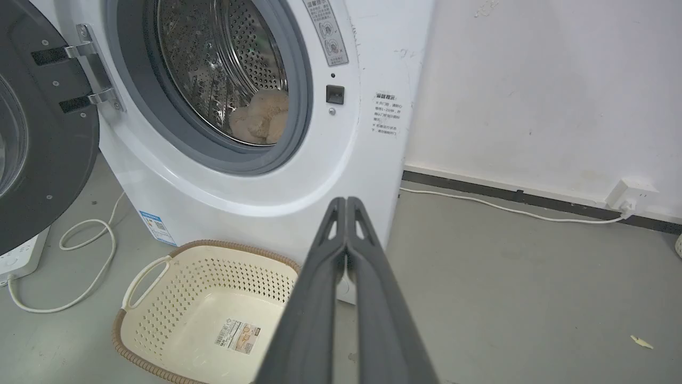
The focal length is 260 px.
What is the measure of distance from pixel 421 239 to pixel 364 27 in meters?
0.628

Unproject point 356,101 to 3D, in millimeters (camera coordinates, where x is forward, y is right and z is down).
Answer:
(312, 21, -105)

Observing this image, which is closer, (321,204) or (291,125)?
(291,125)

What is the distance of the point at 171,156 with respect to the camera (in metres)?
0.498

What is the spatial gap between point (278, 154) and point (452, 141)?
2.067ft

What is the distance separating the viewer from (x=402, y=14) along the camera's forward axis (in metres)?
0.236

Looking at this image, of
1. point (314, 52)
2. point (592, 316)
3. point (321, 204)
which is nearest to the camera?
point (314, 52)

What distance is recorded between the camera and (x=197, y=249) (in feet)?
1.801

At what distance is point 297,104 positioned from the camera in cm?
34.2

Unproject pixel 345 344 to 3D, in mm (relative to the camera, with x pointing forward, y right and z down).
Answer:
(530, 14, 316)

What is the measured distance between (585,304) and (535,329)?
0.170 metres

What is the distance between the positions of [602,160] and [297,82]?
908 millimetres

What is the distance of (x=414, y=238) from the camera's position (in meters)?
0.766

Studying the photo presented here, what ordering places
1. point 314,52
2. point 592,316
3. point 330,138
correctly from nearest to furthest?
1. point 314,52
2. point 330,138
3. point 592,316

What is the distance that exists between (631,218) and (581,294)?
15.72 inches

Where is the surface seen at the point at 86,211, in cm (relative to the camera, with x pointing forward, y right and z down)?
(82.8, -82.7, 7.2)

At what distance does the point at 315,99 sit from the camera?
0.335 metres

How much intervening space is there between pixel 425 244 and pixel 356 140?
52.5 cm

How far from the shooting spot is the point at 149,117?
45.2 cm

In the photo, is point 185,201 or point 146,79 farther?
point 185,201

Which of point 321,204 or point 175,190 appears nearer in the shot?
point 321,204

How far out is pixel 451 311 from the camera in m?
0.599

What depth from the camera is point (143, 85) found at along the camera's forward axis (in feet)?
1.418
